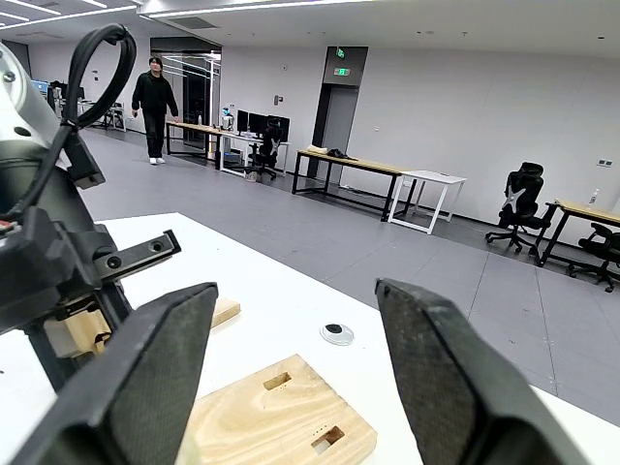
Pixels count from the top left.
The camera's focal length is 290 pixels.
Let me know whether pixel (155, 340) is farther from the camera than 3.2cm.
yes
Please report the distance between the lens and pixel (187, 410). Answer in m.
0.079m
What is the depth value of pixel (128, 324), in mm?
68mm
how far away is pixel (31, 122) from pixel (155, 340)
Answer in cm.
21.0cm
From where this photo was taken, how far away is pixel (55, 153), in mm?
176mm
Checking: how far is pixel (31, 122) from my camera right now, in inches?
7.2in
